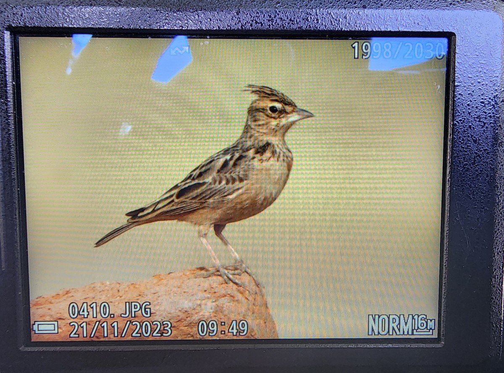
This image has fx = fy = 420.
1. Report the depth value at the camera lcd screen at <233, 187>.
6.1 cm.
